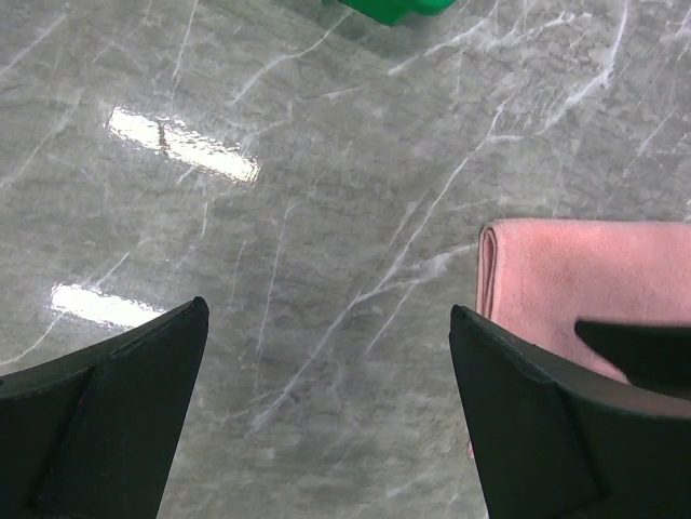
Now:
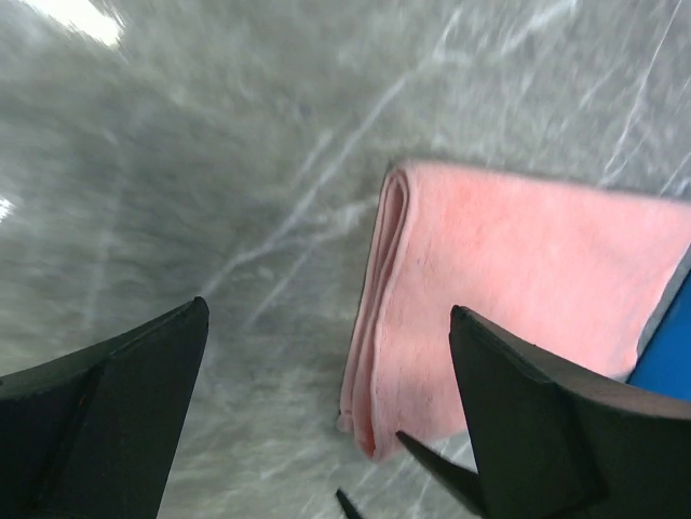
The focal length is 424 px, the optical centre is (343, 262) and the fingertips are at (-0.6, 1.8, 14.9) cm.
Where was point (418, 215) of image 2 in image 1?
[506, 260]
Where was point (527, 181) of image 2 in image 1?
[607, 224]
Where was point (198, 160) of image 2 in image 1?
[326, 231]
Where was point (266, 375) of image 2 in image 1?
[383, 396]
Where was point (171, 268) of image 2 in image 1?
[310, 307]
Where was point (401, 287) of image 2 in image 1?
[505, 318]
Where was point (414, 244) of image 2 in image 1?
[507, 283]
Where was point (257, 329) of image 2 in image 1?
[374, 355]
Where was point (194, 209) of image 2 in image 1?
[325, 264]
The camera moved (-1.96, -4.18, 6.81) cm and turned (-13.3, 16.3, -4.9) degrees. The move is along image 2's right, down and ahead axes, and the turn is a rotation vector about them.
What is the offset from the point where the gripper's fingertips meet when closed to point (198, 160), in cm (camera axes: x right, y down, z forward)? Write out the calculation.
In image 1: (326, 231)
Lens distortion: small
Corrected for the turn = (326, 231) rotated by (13.3, -16.3, 4.9) degrees = (204, 116)
Disparity in y = 116 - 160 = -44 px
Pixels from centre = 116 - 262 = -146 px
Depth = (focal length · move down - pixels from centre · move ahead) / disparity = (424 · (-4.18) - (-146) · 6.81) / (-44) = (-1772.32 - (-994.26)) / (-44) = -778.06 / (-44) = 17.7 cm
Right of the camera = (x - centre x) · depth / focal length = (198 - 343) · 17.7 / 424 = -6.1 cm
Down from the camera = (y - centre y) · depth / focal length = (160 - 262) · 17.7 / 424 = -4.3 cm
Offset = (right, down, depth) - fingertips = (-6.1, -4.3, 17.7) - (-0.6, 1.8, 14.9) = (-5.5, -6.1, 2.8) cm
Would closing now pinch that exact spot? no
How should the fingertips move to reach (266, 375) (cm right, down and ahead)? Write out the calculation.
In image 1: (383, 396)
Lens distortion: small
Corrected for the turn = (383, 396) rotated by (13.3, -16.3, 4.9) degrees = (255, 292)
Disparity in y = 292 - 375 = -83 px
Pixels from centre = 292 - 262 = 30 px
Depth = (focal length · move down - pixels from centre · move ahead) / disparity = (424 · (-4.18) - 30 · 6.81) / (-83) = (-1772.32 - 204.3) / (-83) = -1976.62 / (-83) = 23.8 cm
Right of the camera = (x - centre x) · depth / focal length = (266 - 343) · 23.8 / 424 = -4.3 cm
Down from the camera = (y - centre y) · depth / focal length = (375 - 262) · 23.8 / 424 = 6.3 cm
Offset = (right, down, depth) - fingertips = (-4.3, 6.3, 23.8) - (-0.6, 1.8, 14.9) = (-3.7, 4.5, 8.9) cm
Would closing now pinch that exact spot? no
